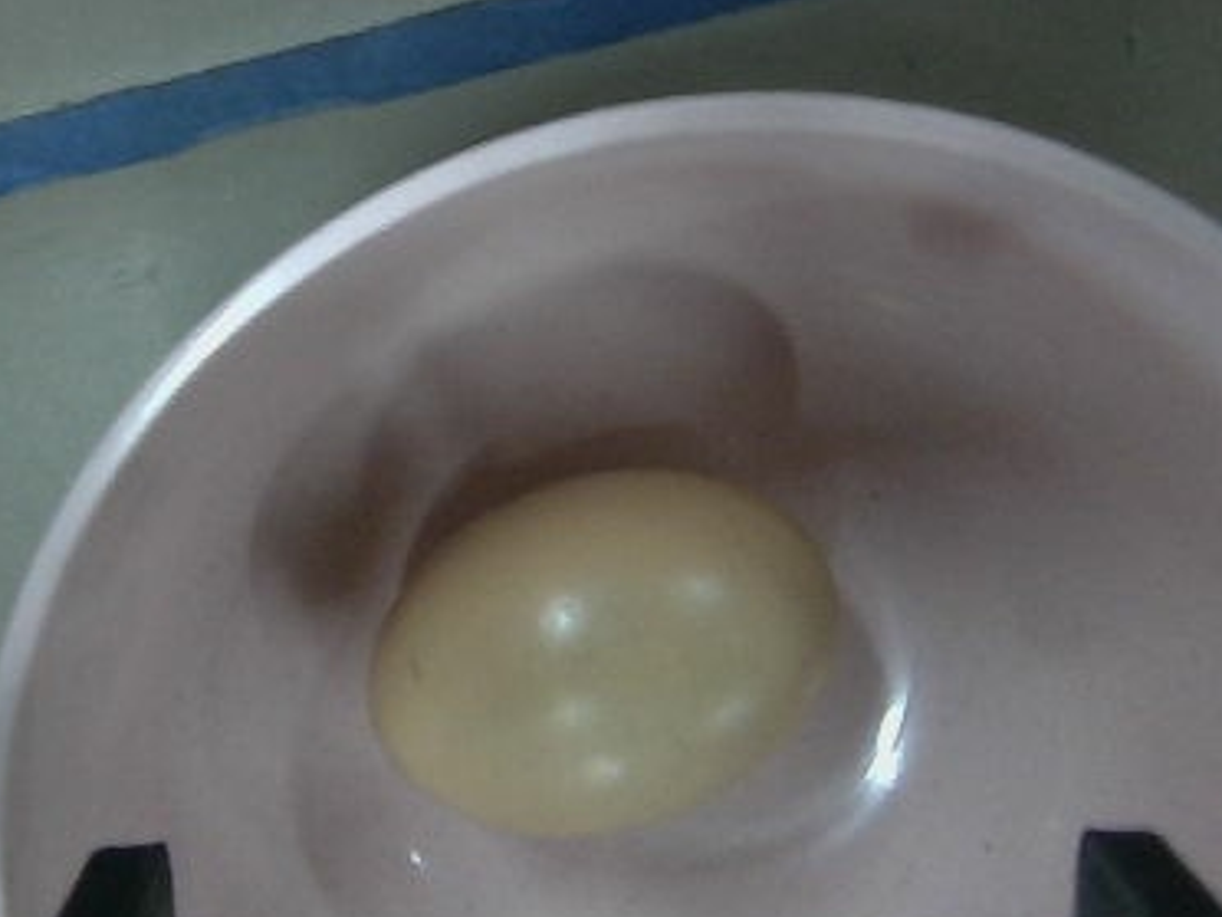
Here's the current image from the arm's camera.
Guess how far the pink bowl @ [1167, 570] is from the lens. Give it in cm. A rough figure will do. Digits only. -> 18
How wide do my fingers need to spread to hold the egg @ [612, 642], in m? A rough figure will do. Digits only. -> 0.04
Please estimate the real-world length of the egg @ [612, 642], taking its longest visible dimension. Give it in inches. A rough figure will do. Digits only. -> 2
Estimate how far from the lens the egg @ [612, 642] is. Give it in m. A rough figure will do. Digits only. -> 0.18
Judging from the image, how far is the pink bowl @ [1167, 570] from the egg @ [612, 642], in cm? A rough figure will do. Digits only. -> 7
